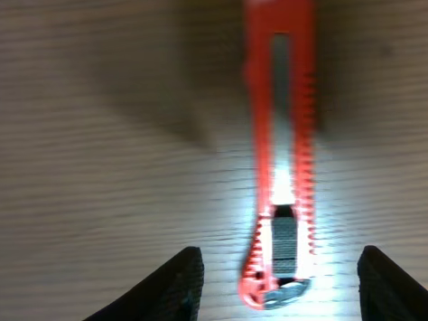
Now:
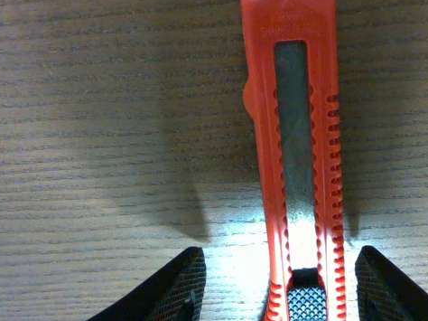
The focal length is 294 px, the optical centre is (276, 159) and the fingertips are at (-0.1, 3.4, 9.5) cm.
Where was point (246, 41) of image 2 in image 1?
[247, 33]
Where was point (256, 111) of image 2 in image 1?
[253, 86]
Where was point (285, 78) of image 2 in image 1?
[275, 59]
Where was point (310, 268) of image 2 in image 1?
[289, 204]
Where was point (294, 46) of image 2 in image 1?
[283, 37]
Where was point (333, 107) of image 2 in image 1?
[308, 81]
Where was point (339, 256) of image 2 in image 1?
[309, 194]
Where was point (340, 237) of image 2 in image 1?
[310, 179]
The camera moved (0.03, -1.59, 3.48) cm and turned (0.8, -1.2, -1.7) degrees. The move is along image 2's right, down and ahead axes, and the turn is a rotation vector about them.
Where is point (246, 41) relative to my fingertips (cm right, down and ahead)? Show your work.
In image 1: (247, 33)
Lens distortion: small
Without the rotation = (247, 33) rotated by (-0.8, 1.2, 1.7) degrees = (257, 37)
Disparity in x = 257 − 246 = 11 px
Pixels from centre = 257 − 276 = -19 px
Depth = (focal length × move right − pixels from centre × move ahead) / disparity = (294 × 0.03 − (-19) × 3.48) / 11 = (8.82 − (-66.12)) / 11 = 74.94 / 11 = 6.8 cm
Right of the camera = (x − centre x) × depth / focal length = (246 − 276) × 6.8 / 294 = -0.7 cm
Down from the camera = (y − centre y) × depth / focal length = (41 − 159) × 6.8 / 294 = -2.7 cm
From the fingertips = (right, down, depth) − fingertips = (-0.7, -2.7, 6.8) − (-0.1, 3.4, 9.5) = (-0.6, -6.1, -2.7) cm
Would the fingertips close on that exact spot? no
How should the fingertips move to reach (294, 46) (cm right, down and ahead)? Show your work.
In image 1: (283, 37)
Lens distortion: small
Without the rotation = (283, 37) rotated by (-0.8, 1.2, 1.7) degrees = (293, 42)
Disparity in y = 42 − 46 = -4 px, too small to triangulate
Depth ≈ 7.5 cm
Right of the camera = (x − centre x) × depth / focal length = (294 − 276) × 7.5 / 294 = 0.5 cm
Down from the camera = (y − centre y) × depth / focal length = (46 − 159) × 7.5 / 294 = -2.9 cm
From the fingertips = (right, down, depth) − fingertips = (0.5, -2.9, 7.5) − (-0.1, 3.4, 9.5) = (0.6, -6.3, -2.0) cm
Would the fingertips close on that exact spot? no
